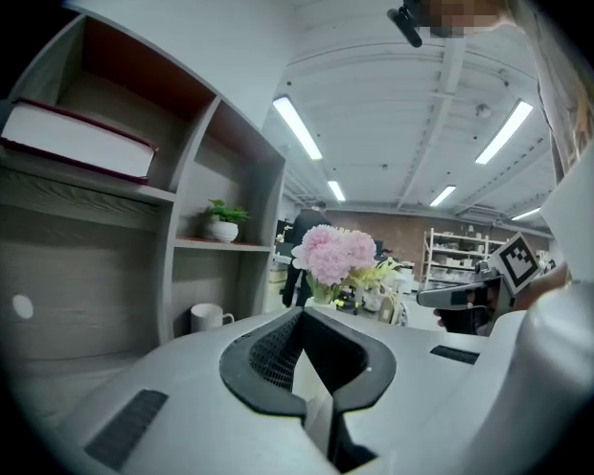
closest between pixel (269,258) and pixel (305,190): pixel (269,258)
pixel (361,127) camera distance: 1.78 metres
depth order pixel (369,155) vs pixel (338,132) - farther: pixel (369,155)
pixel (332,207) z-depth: 5.16 metres
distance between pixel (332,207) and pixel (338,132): 3.27 metres
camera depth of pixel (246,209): 0.46 metres
